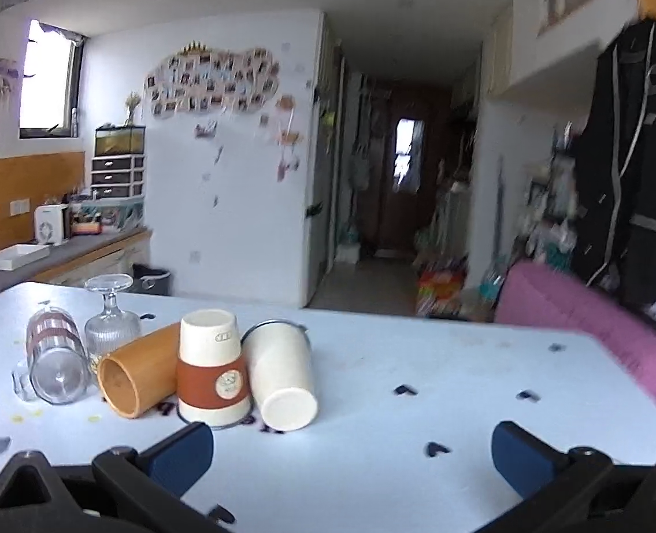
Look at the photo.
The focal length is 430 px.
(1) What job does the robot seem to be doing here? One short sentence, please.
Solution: It seems to be getting ready to pick up or arrange the cups on the table.
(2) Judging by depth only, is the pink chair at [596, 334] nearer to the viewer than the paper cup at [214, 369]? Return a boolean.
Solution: false
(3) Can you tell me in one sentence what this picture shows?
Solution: An open two-fingered gripper faces a white table with a group of cups and glassware on its left side, in a lived-in room with a counter, a photo collage on the wall and a hallway leading to a door.
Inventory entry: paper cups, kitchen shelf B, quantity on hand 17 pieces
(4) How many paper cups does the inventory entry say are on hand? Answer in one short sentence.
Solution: The entry lists 17 pieces on hand.
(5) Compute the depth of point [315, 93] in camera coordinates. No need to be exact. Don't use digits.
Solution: two hundred fifty-two centimetres
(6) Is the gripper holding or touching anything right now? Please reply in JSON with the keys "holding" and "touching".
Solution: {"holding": null, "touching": null}
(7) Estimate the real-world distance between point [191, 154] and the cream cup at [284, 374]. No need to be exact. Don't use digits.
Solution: two hundred fifty-five centimetres
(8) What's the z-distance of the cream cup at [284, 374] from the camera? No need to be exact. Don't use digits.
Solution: forty centimetres
